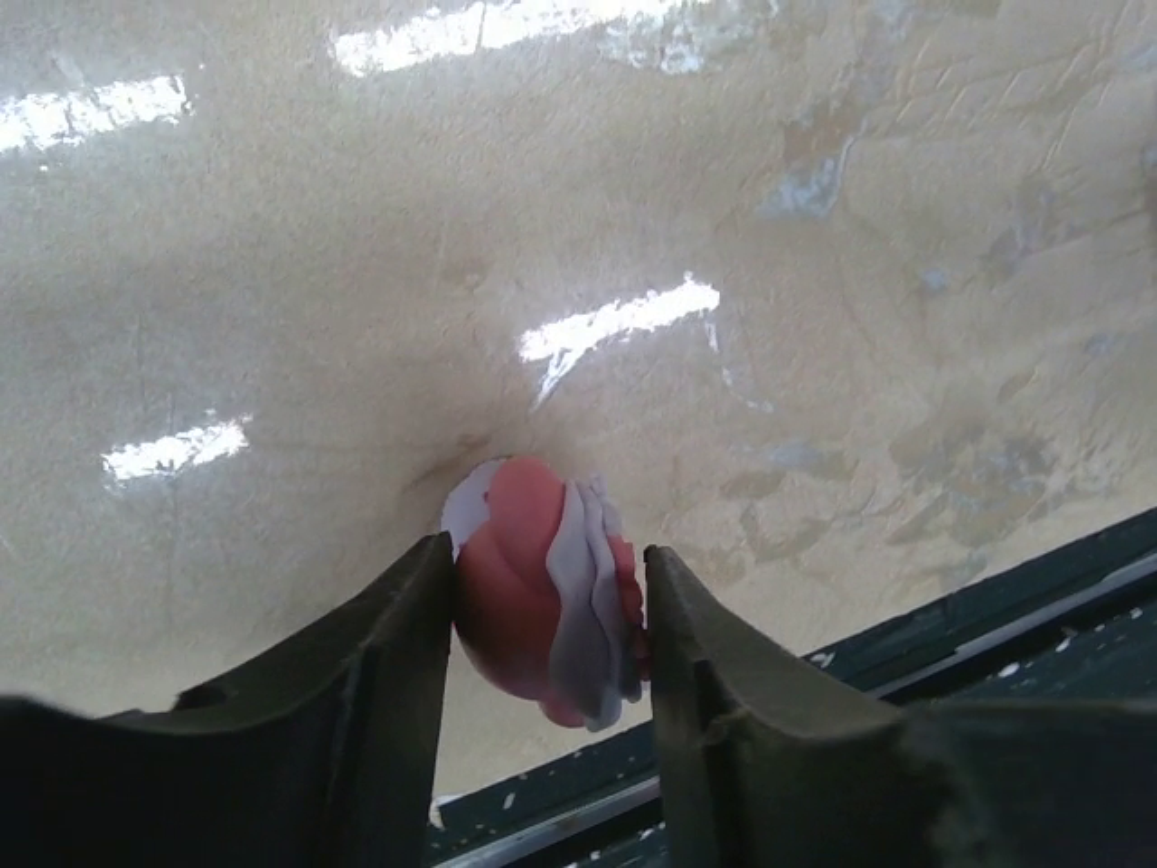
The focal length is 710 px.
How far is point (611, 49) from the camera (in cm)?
14.9
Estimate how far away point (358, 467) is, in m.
0.163
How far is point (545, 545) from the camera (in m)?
0.126
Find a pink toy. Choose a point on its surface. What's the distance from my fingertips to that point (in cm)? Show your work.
Where the fingertips would meet: pixel (550, 556), depth: about 14.8 cm
Pink toy: pixel (548, 606), depth: about 12.5 cm
Ahead = object depth - fingertip depth = 12.5 - 14.8 = -2.3 cm
Right of the fingertips: about 0.1 cm
Down from the fingertips: about 0.5 cm
Straight-line distance = sqrt(ahead^2 + right^2 + down^2) = sqrt((-2.3)^2 + 0.1^2 + 0.5^2) = 2.4 cm
